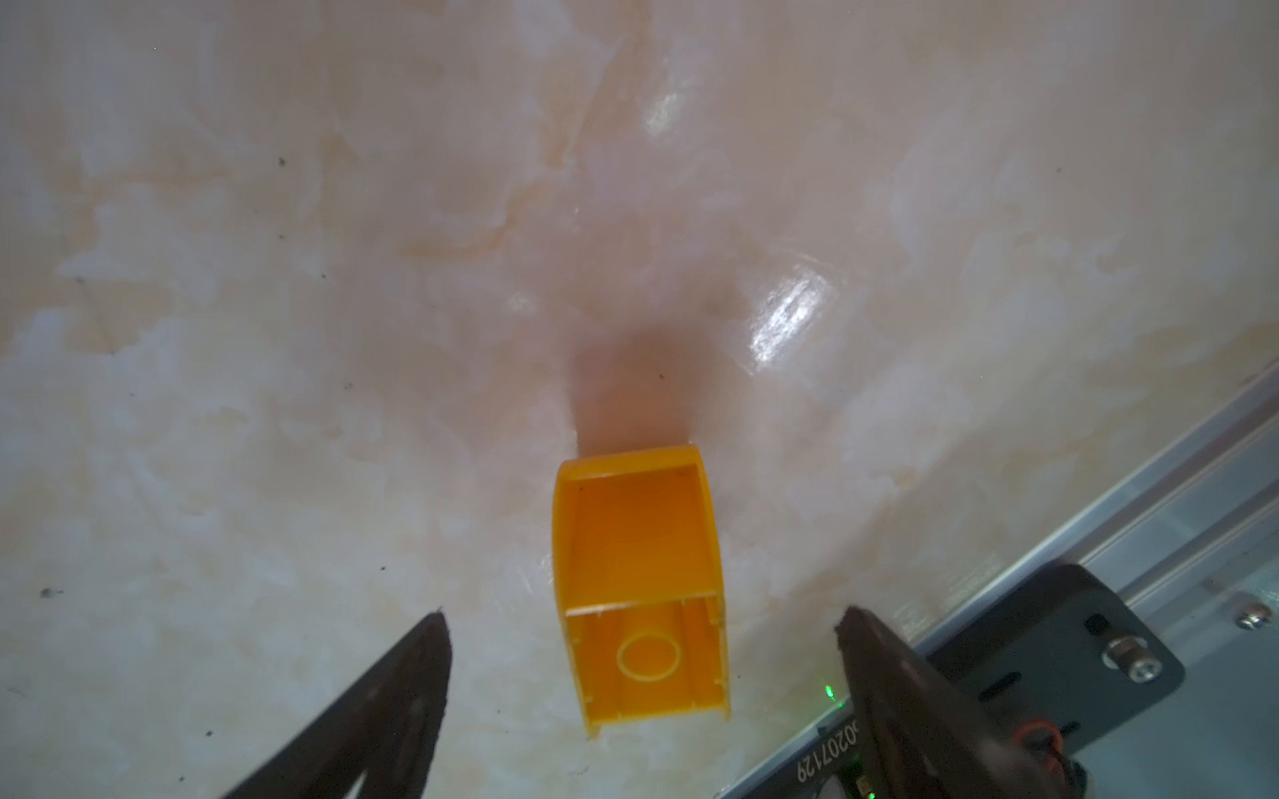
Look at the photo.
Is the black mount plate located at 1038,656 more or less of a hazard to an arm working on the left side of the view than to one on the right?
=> less
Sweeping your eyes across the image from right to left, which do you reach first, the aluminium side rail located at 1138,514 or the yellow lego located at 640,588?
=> the aluminium side rail
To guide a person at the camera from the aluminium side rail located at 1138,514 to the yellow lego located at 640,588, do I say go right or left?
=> left
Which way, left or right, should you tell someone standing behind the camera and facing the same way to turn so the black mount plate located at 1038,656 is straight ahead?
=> right
